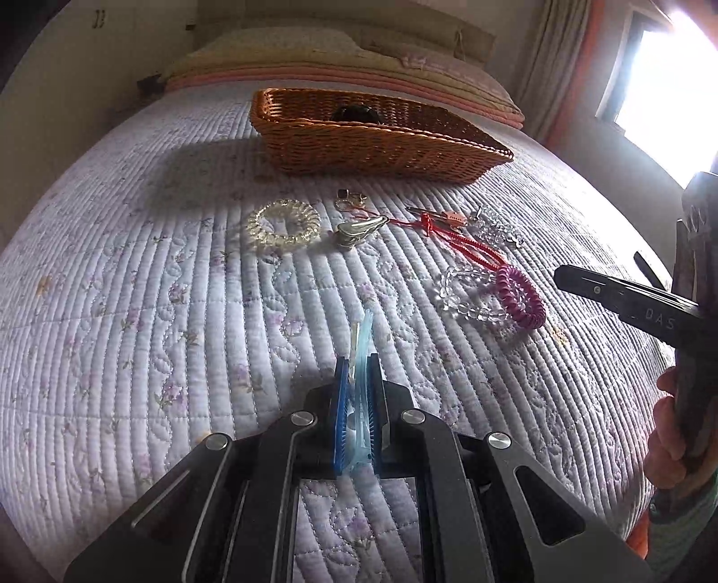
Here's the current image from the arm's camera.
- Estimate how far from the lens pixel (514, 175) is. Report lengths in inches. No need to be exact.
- Approximately 16in
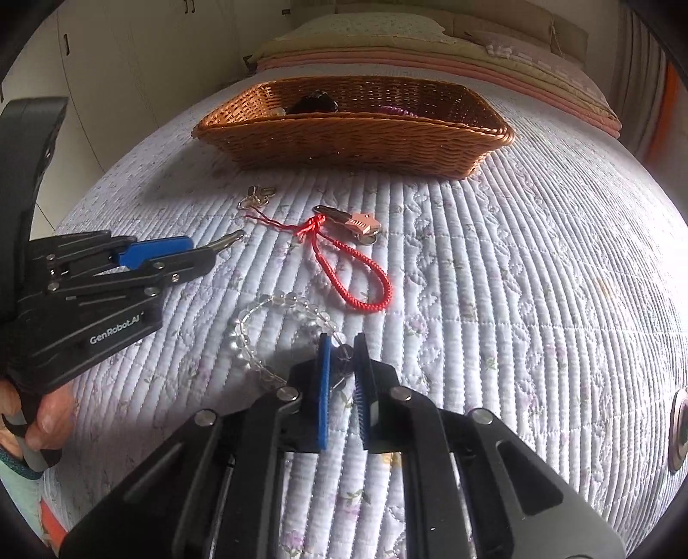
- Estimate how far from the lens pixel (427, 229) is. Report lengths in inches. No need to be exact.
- Approximately 7in
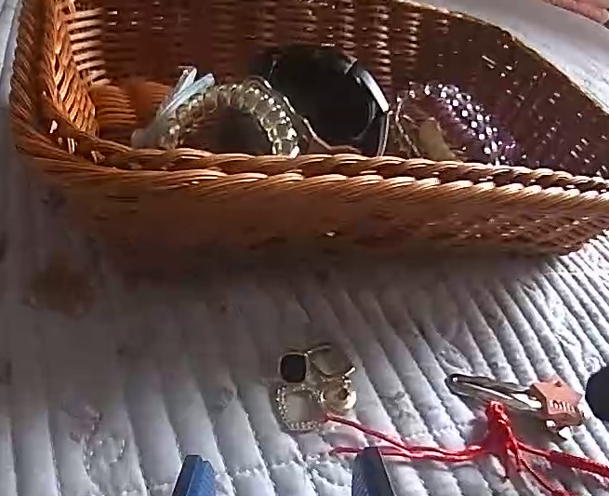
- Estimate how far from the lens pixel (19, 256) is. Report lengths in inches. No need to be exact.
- Approximately 7in
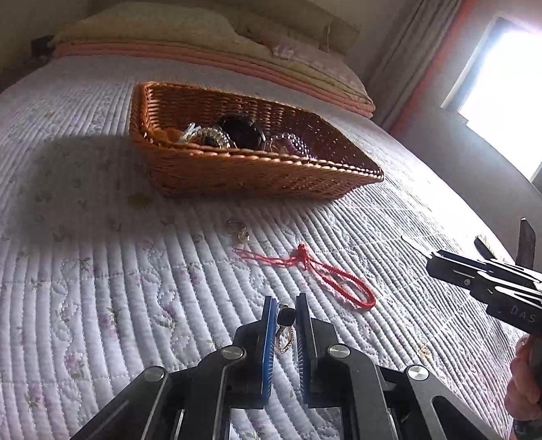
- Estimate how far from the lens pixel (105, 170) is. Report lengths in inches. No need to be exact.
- Approximately 8in
